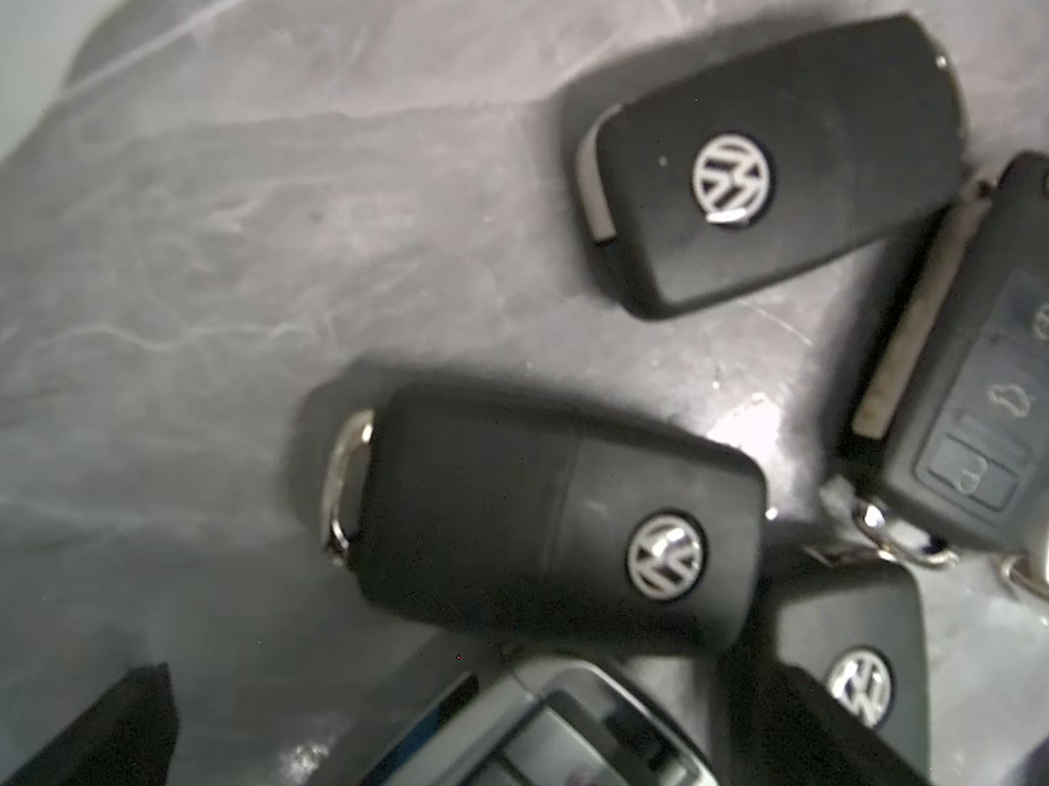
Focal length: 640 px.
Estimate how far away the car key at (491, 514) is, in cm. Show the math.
Real span ≈ 6.8 cm
Endpoints: (325, 486), (756, 561)
Apparent span = √((756 − 325)² + (561 − 486)²) = 437 px
Depth = focal length × real span ÷ apparent span = 640 × 6.8 ÷ 437 = 10.0 cm
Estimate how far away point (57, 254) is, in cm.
9.4
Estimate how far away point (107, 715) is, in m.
0.081
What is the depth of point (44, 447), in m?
0.095
